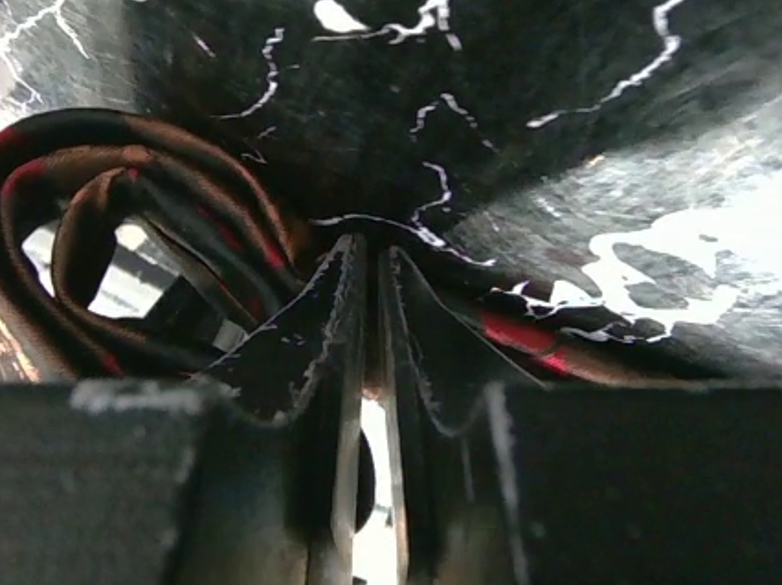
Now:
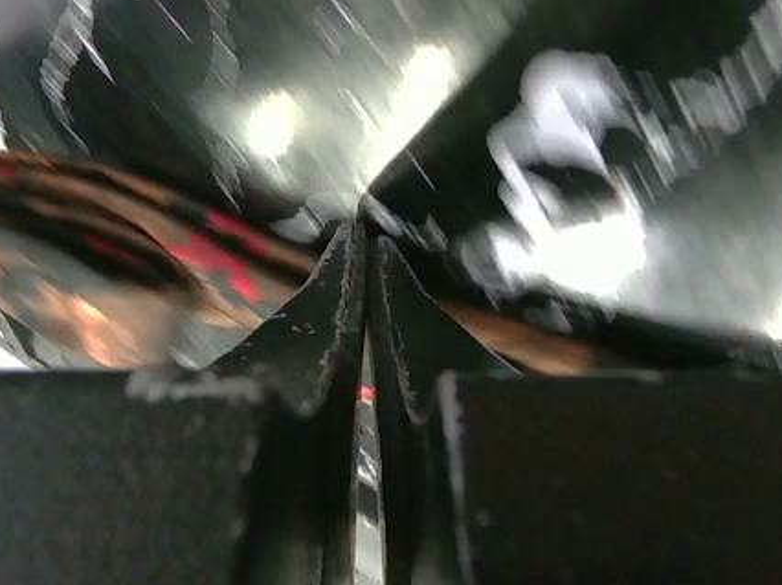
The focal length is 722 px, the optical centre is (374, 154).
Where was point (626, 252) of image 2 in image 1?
[699, 319]
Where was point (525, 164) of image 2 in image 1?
[620, 247]
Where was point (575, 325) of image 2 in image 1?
[611, 339]
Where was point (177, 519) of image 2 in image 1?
on the gripper
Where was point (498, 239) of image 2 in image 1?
[557, 279]
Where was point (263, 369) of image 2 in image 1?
on the gripper
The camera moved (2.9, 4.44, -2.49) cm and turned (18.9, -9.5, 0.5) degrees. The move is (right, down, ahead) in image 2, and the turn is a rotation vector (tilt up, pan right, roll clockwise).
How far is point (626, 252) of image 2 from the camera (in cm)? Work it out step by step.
In image 1: (699, 319)
Lens distortion: small
With the camera's turn undone = (699, 319) rotated by (-18.9, 9.5, -0.5) degrees = (928, 633)
Parallax in y = 633 - 252 = 381 px
Pixels from centre = 633 - 154 = 479 px
Depth = (focal length × move down - pixels from centre × move ahead) / parallax = (722 × 4.44 - 479 × (-2.49)) / 381 = (3205.68 - (-1192.71)) / 381 = 4398.39 / 381 = 11.5 cm
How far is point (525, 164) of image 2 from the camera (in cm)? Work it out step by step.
In image 1: (620, 247)
Lens distortion: small
With the camera's turn undone = (620, 247) rotated by (-18.9, 9.5, -0.5) degrees = (803, 527)
Parallax in y = 527 - 164 = 363 px
Pixels from centre = 527 - 154 = 373 px
Depth = (focal length × move down - pixels from centre × move ahead) / parallax = (722 × 4.44 - 373 × (-2.49)) / 363 = (3205.68 - (-928.77)) / 363 = 4134.45 / 363 = 11.4 cm
